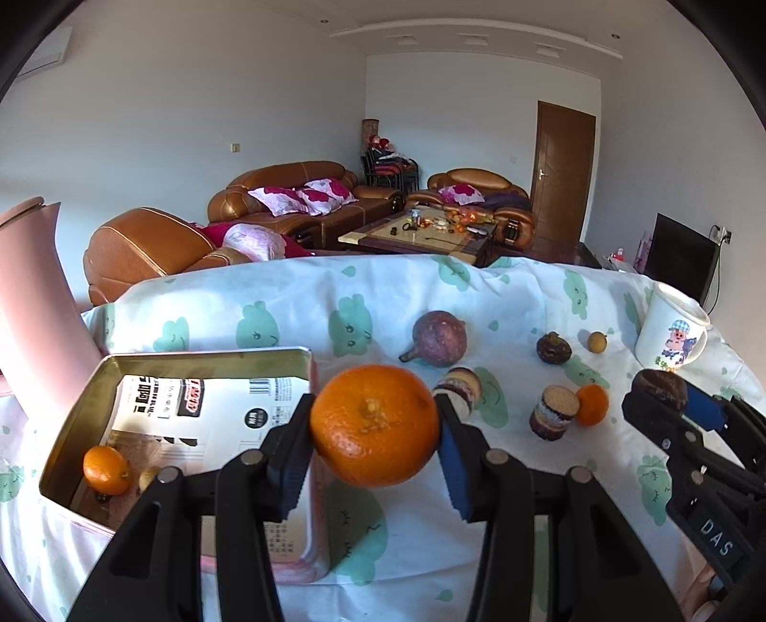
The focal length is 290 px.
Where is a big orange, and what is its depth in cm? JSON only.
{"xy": [375, 425], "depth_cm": 8.8}
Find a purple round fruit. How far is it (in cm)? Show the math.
Position in the image: (438, 338)
Edge pixels: (412, 334), (467, 343)
Size in pixels = √((467 - 412)² + (343 - 334)²) = 56 px
Real size ≈ 4.8 cm
Depth = focal length · real size / size in pixels = 290 · 4.8 / 56 = 24.9 cm
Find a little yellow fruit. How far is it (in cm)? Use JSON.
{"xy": [597, 342], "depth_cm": 26.8}
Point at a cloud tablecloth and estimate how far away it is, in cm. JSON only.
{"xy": [297, 306], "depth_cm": 26.6}
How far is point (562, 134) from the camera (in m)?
2.81
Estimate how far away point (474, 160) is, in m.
3.53
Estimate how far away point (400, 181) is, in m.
3.59
